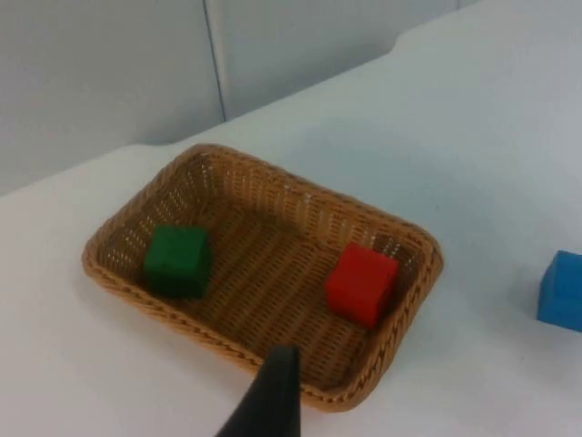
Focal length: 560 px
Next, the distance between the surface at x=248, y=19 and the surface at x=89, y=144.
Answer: About 23.9 centimeters apart.
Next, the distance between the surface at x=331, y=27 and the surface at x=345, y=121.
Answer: About 13.7 centimeters apart.
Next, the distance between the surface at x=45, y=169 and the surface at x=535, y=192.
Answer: About 55.5 centimeters apart.
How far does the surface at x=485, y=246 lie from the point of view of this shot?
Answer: Maybe 57.8 centimeters.
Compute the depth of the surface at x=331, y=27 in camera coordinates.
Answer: Looks like 74.7 centimeters.
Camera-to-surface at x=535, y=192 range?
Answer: That's 62.2 centimeters.
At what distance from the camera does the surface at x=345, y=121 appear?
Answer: 70.9 centimeters or so.
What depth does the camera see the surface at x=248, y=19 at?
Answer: Roughly 66.7 centimeters.
